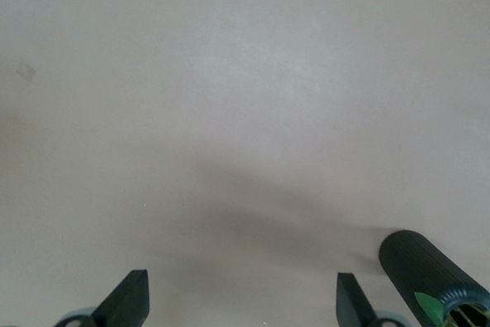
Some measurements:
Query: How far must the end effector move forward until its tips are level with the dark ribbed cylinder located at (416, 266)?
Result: ~28.9 centimeters.
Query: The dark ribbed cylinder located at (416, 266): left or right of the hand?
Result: Right.
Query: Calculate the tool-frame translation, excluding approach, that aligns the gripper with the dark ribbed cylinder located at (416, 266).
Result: Right: 23.4 centimeters; down: 12.8 centimeters.
